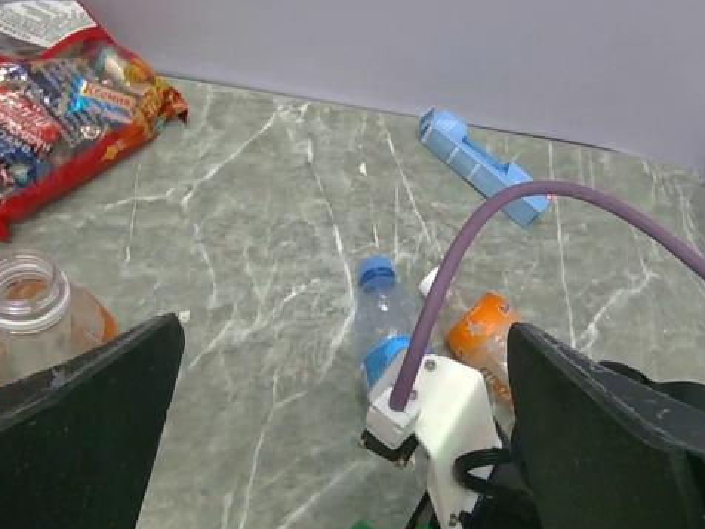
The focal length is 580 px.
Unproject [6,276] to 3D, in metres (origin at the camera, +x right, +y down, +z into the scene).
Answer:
(-0.130, 0.004, 0.220)

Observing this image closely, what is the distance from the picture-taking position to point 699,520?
0.203 ft

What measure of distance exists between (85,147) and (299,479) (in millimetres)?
318

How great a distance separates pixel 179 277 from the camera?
0.482 metres

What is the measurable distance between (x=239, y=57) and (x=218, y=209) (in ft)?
0.602

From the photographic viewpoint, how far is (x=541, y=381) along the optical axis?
0.118m

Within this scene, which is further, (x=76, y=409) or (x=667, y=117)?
(x=667, y=117)

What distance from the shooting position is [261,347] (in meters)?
0.472

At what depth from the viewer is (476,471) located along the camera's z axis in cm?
27.8

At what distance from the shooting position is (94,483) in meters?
0.104

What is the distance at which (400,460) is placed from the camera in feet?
0.861

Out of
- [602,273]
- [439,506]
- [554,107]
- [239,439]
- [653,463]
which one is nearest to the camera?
[653,463]

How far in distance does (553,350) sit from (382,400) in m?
0.151

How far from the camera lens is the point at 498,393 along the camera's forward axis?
501mm

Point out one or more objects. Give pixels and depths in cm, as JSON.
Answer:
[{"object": "blue cap", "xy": [375, 268], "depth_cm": 51.3}, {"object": "orange bottle", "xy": [30, 326], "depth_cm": 22.0}, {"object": "flat blue box", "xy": [482, 166], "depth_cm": 63.6}, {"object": "candy bag", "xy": [19, 88], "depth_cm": 45.8}]

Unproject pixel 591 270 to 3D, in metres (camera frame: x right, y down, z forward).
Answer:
(0.271, 0.007, 0.649)

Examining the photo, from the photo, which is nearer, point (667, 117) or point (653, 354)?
point (653, 354)

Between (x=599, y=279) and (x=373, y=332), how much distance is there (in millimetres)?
293
